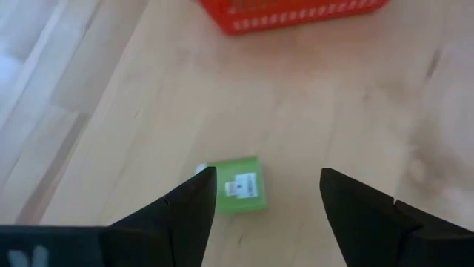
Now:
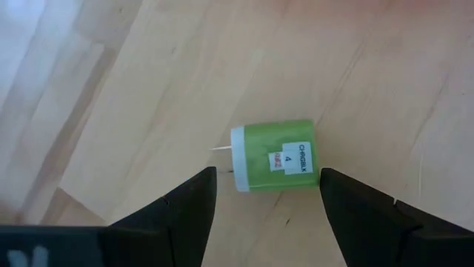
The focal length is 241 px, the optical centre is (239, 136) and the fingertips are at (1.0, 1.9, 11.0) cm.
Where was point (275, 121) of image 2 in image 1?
[225, 159]
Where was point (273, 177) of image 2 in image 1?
[228, 201]
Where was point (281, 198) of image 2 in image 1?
[234, 220]
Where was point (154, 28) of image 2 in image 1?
[122, 95]
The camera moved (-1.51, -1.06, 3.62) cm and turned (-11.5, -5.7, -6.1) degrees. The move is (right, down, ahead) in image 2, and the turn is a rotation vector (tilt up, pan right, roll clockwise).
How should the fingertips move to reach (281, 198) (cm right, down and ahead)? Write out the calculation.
Match in image 1: (234, 220)
Lens distortion: small
With the camera's turn undone = (234, 220) rotated by (11.5, 5.7, 6.1) degrees = (252, 169)
Parallax in x = 252 - 281 = -29 px
Pixels from centre = 252 - 239 = 13 px
Depth = (focal length × move right - pixels from centre × move ahead) / parallax = (241 × (-1.51) - 13 × 3.62) / (-29) = (-363.91 - 47.06) / (-29) = -410.97 / (-29) = 14.2 cm
Right of the camera = (x - centre x) × depth / focal length = (281 - 239) × 14.2 / 241 = 2.5 cm
Down from the camera = (y - centre y) × depth / focal length = (198 - 136) × 14.2 / 241 = 3.7 cm
Offset = (right, down, depth) - fingertips = (2.5, 3.7, 14.2) - (1.0, 1.9, 11.0) = (1.5, 1.8, 3.2) cm
Would the fingertips close on that exact spot? no
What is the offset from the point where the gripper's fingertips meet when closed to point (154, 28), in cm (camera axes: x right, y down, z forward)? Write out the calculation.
Match in image 1: (122, 95)
Lens distortion: small
With the camera's turn undone = (122, 95) rotated by (11.5, 5.7, 6.1) degrees = (152, 34)
Parallax in y = 34 - 28 = 6 px, too small to triangulate
Depth ≈ 15.6 cm
Right of the camera = (x - centre x) × depth / focal length = (154 - 239) × 15.6 / 241 = -5.5 cm
Down from the camera = (y - centre y) × depth / focal length = (28 - 136) × 15.6 / 241 = -7.0 cm
Offset = (right, down, depth) - fingertips = (-5.5, -7.0, 15.6) - (1.0, 1.9, 11.0) = (-6.5, -8.9, 4.6) cm
Would the fingertips close on that exact spot? no
